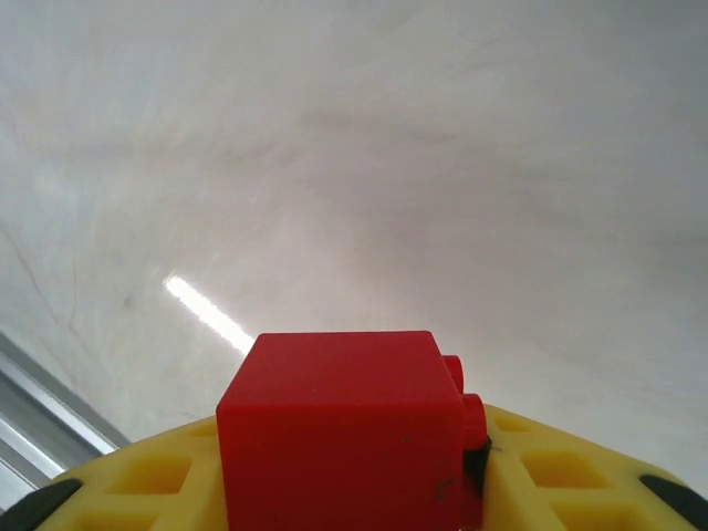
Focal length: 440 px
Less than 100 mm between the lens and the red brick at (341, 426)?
yes
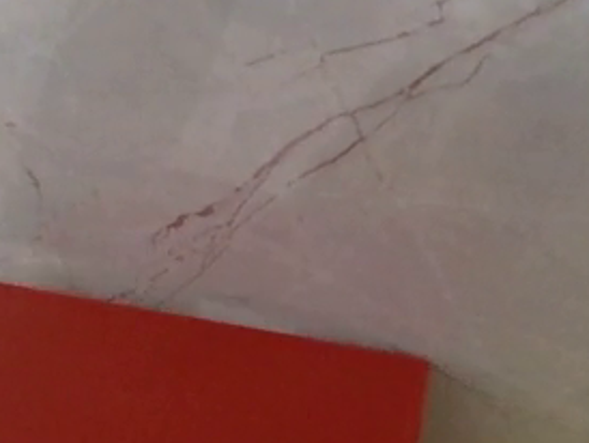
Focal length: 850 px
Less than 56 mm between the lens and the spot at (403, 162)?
no
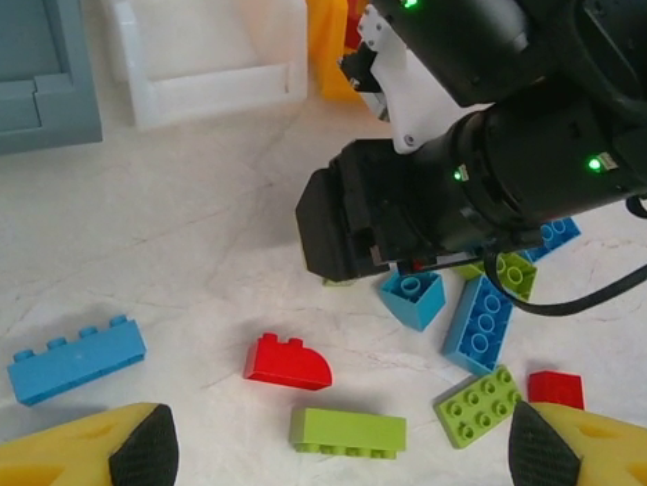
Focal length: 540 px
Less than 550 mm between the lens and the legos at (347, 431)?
yes
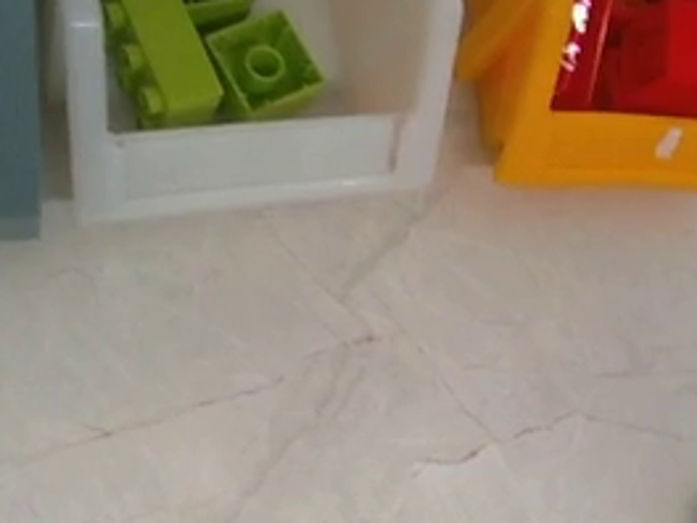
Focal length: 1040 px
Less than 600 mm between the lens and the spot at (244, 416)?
yes
